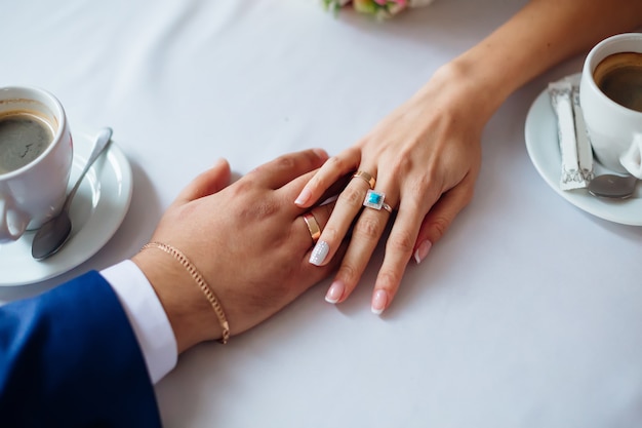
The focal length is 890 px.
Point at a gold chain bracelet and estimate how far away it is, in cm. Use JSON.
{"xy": [198, 282], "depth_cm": 61.8}
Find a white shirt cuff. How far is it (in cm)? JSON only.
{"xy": [145, 317], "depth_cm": 59.6}
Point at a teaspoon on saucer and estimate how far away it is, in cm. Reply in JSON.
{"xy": [63, 219], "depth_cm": 65.6}
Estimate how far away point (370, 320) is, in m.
0.629
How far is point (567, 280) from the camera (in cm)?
64.3
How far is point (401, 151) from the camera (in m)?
0.694
